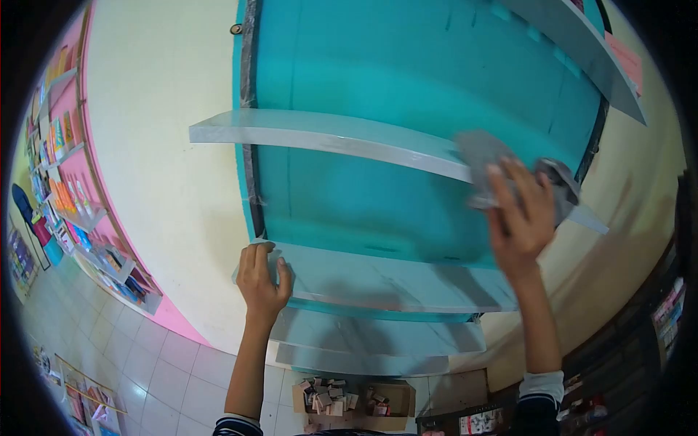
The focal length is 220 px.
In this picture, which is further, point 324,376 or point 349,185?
point 324,376

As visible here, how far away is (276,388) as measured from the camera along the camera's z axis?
39.39 inches

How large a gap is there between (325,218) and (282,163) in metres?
0.12

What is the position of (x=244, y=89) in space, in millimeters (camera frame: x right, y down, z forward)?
(-135, -175, 223)

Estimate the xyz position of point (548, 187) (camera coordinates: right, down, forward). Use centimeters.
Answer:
(20.3, -4.0, 16.0)

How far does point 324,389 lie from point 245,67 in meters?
1.21

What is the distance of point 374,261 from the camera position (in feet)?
1.29

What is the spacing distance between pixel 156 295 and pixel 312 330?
30.54 inches

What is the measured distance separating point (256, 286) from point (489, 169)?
11.74 inches

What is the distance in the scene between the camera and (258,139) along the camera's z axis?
165 mm

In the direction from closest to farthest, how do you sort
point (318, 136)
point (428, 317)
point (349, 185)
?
point (318, 136) < point (349, 185) < point (428, 317)

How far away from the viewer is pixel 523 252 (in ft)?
0.54

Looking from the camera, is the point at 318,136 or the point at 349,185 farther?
the point at 349,185

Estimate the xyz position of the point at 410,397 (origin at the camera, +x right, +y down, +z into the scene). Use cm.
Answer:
(35.6, 102.4, 100.8)

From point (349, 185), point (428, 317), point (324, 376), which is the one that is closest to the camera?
point (349, 185)

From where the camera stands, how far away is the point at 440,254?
421mm

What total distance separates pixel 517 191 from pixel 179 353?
1774 mm

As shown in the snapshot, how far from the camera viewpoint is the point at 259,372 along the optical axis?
27.6 centimetres

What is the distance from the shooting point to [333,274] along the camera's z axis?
1.146ft

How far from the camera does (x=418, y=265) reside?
396 mm

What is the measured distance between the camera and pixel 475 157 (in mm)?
169

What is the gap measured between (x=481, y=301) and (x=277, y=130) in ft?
1.34
